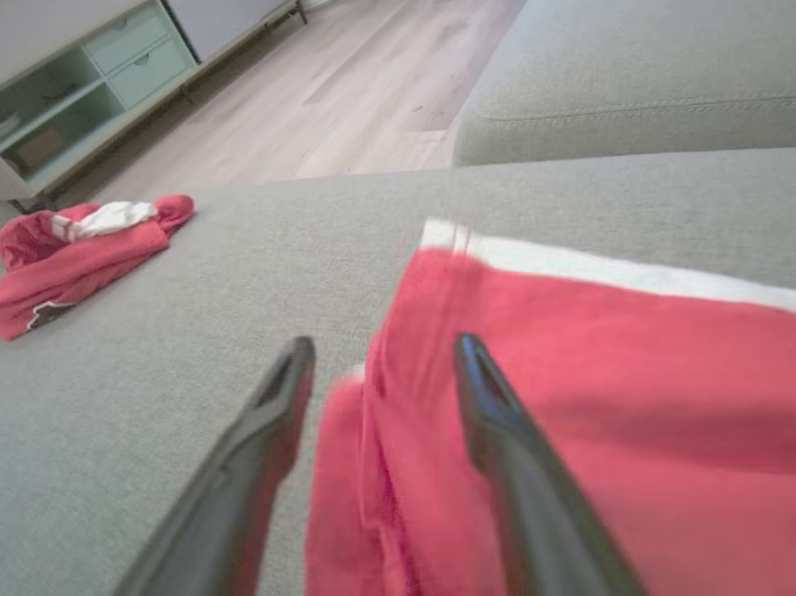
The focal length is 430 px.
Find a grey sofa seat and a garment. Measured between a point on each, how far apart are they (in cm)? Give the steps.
Grey sofa seat: at (680, 55), depth: about 38.0 cm
Garment: at (70, 249), depth: about 36.6 cm
Gap across the image: about 56.4 cm
Depth gap = 38.0 - 36.6 = 1.4 cm
Straight-line distance = sqrt(gap across the image^2 + depth gap^2) = sqrt(56.4^2 + 1.4^2) = 56.4 cm
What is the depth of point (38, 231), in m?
0.354
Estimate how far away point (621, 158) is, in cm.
27.8
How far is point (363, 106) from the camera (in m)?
1.509
